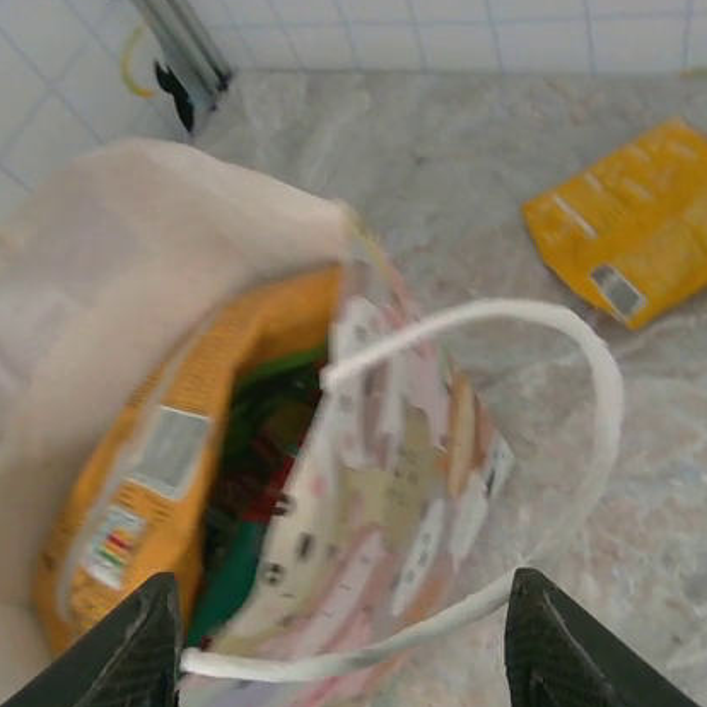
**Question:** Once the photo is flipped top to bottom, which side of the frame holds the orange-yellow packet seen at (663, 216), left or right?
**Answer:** right

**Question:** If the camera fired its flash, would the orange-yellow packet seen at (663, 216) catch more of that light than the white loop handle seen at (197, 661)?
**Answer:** no

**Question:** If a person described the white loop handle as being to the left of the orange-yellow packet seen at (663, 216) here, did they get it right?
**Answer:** yes

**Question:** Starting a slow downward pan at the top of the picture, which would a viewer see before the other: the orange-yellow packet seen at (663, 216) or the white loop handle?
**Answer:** the orange-yellow packet

